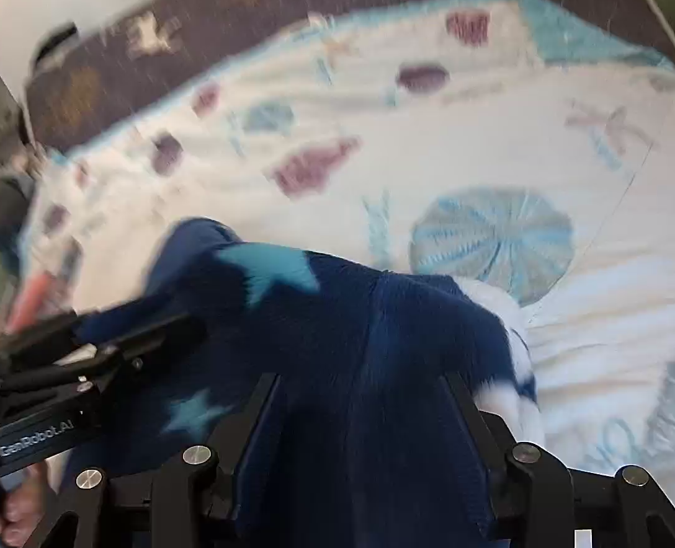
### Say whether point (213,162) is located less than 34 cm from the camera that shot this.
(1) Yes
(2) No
2

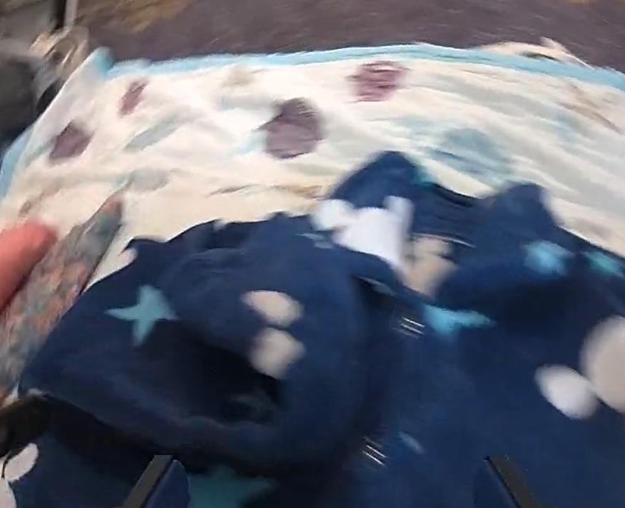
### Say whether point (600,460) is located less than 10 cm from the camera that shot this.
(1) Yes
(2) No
2

